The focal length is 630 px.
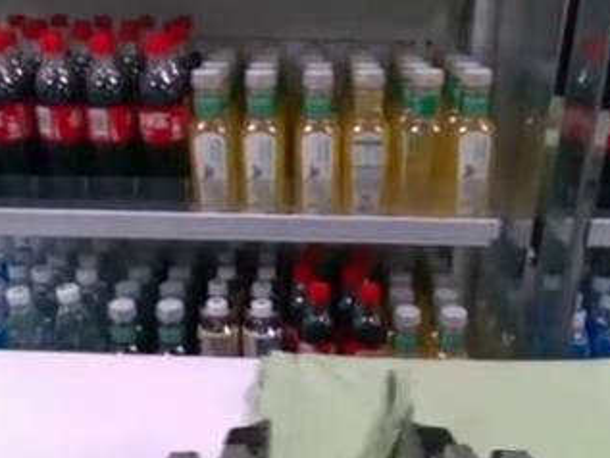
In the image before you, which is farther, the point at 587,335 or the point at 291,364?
the point at 587,335

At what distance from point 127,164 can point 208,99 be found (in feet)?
0.49

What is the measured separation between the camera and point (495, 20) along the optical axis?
112.0 cm

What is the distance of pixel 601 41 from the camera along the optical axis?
723mm

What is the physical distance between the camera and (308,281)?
983 mm

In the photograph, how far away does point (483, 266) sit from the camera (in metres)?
0.98

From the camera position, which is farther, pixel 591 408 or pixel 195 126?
pixel 195 126

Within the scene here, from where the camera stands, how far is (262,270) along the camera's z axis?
3.552ft

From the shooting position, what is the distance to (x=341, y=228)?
895 mm

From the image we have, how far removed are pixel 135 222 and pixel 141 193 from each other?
0.155 ft

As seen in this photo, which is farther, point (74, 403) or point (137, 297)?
point (137, 297)

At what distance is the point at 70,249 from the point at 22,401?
81.4 cm

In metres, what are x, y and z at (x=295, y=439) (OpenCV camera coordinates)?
(-0.005, 0.108, 0.317)

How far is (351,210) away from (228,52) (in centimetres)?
31.8

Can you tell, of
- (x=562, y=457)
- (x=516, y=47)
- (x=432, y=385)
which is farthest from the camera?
(x=516, y=47)

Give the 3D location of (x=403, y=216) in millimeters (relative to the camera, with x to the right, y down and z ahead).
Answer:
(139, -17, 901)

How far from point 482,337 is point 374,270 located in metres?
0.21

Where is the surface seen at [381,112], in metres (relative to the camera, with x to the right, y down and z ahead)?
(0.106, -0.159, 0.886)

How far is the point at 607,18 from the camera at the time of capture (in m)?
0.71

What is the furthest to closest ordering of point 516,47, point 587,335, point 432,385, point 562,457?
point 587,335, point 516,47, point 432,385, point 562,457

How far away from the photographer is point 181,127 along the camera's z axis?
88.9 cm

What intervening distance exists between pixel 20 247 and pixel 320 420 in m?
0.96

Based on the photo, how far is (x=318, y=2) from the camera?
3.786 ft
